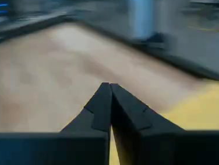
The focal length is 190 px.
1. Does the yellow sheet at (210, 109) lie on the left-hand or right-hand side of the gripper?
right
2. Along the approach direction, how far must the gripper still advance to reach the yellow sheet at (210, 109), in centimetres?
13.8 cm
